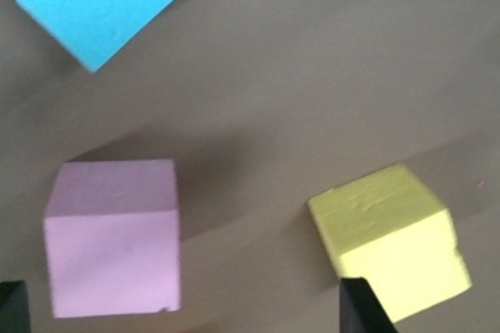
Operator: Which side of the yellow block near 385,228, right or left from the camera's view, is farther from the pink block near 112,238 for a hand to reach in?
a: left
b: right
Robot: b
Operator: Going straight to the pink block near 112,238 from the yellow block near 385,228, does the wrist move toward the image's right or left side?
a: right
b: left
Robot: b
